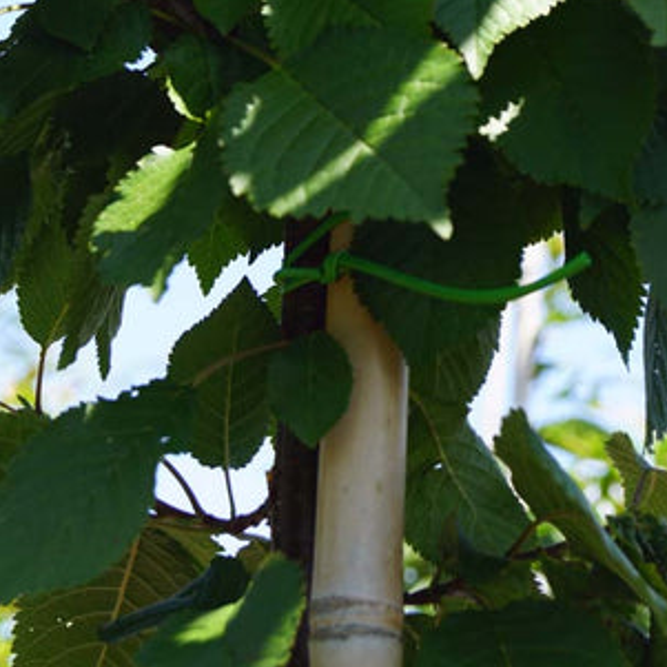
I'd like the distance from the camera to the green leaf at x=351, y=127. Roughly is fine. Spell it out.
eighty-four centimetres

Tell me how far it is between the green plastic tie at x=422, y=282 and the green leaf at x=351, y=127. Roughly is fine. Spell it out.
eight centimetres

Quick one: depth of point x=129, y=25? Roughly is fine. Spell it out.
ninety-two centimetres

Work out how far point x=417, y=29 is from point x=142, y=415. Roughly is fine. Spell it out.
nineteen centimetres

